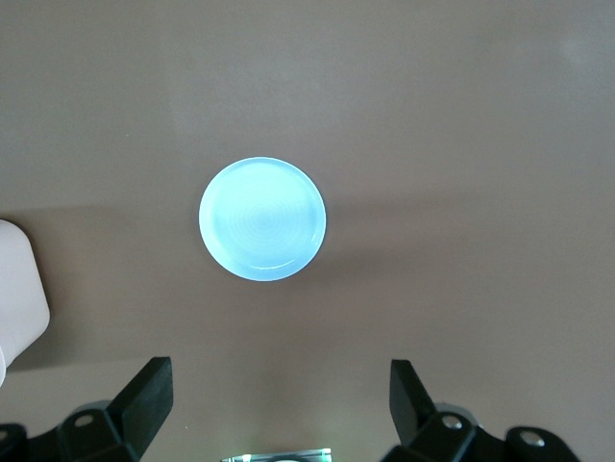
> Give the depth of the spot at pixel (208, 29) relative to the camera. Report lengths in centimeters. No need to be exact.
Maybe 50 cm.
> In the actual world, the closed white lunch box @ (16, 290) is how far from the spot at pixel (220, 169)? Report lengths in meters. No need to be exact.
About 0.32 m.
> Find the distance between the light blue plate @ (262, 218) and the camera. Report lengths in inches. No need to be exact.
Looks like 22 in.
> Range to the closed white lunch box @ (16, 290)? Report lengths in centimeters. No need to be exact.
Around 50 cm.
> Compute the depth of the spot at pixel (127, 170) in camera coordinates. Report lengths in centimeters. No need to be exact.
Looks like 54 cm.
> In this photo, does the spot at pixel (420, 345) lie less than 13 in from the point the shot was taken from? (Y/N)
N
